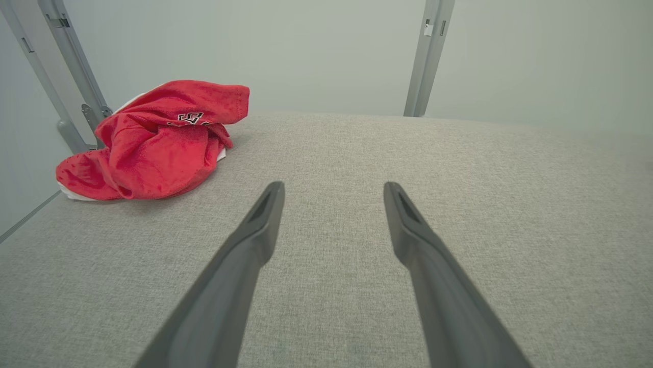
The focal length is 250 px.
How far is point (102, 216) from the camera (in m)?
0.234
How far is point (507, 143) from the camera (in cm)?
35.6
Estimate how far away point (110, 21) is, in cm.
61.1
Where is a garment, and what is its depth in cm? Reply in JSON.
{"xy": [164, 136], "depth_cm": 24.9}
